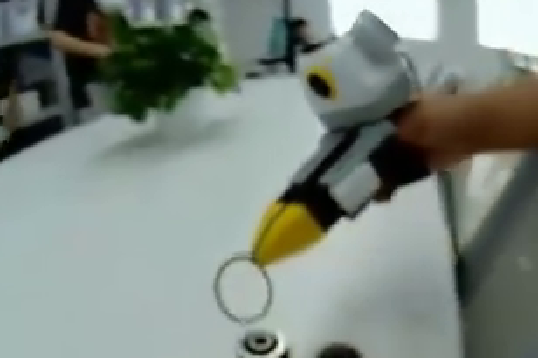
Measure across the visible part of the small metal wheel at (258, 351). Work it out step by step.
True size ≈ 4.1 cm
Endpoints: (238, 351), (289, 351)
Apparent size = 289 - 238 = 51 px
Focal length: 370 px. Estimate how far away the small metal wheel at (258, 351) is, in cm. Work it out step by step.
Distance = focal length × true size / apparent size = 370 × 4.1 / 51 = 29.7 cm
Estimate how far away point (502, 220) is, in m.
0.340
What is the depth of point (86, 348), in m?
0.317
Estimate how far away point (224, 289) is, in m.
0.392
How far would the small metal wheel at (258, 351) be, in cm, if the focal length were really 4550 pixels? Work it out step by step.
Distance = focal length × true size / apparent size = 4550 × 4.1 / 51 = 365.8 cm
